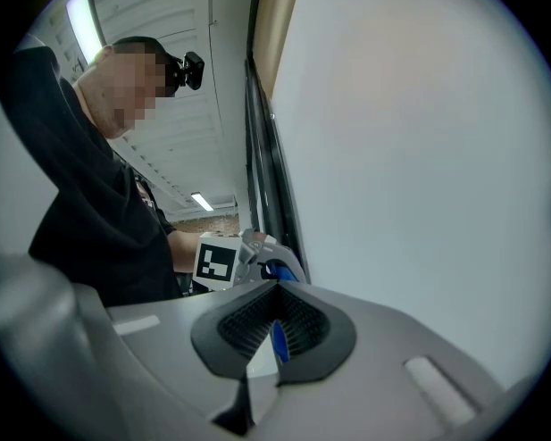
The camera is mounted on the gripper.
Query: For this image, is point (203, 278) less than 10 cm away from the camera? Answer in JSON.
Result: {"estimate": false}
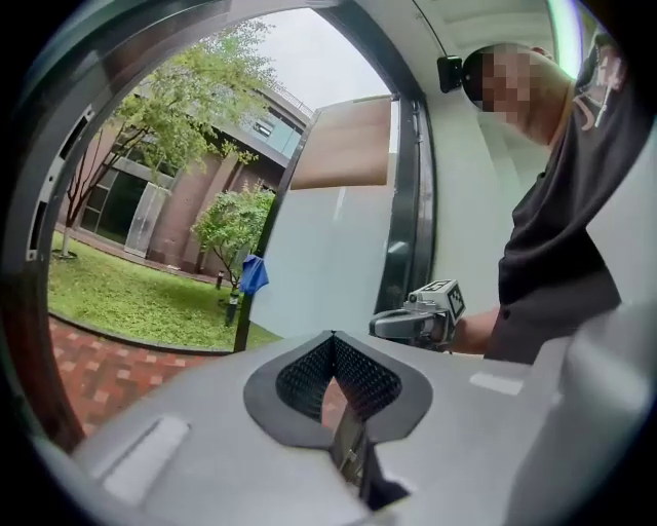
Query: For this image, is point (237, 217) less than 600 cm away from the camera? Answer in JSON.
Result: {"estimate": true}
